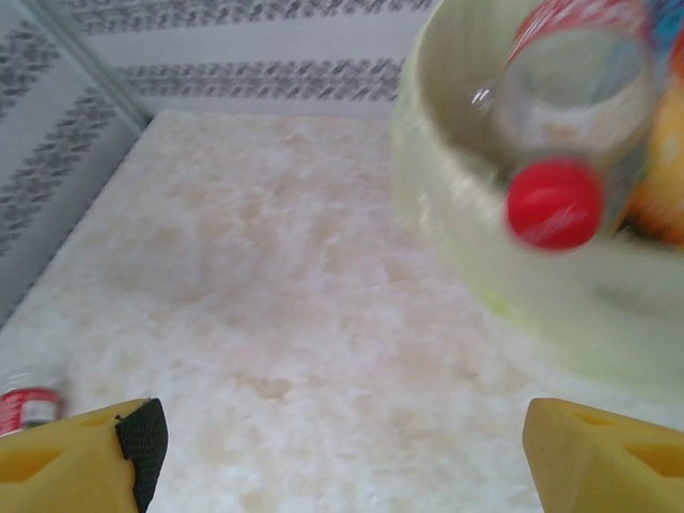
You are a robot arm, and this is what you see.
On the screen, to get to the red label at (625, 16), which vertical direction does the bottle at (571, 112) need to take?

up

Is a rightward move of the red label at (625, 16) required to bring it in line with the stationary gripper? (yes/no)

no

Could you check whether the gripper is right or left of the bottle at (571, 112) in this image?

left

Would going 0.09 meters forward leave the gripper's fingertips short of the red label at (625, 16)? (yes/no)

yes

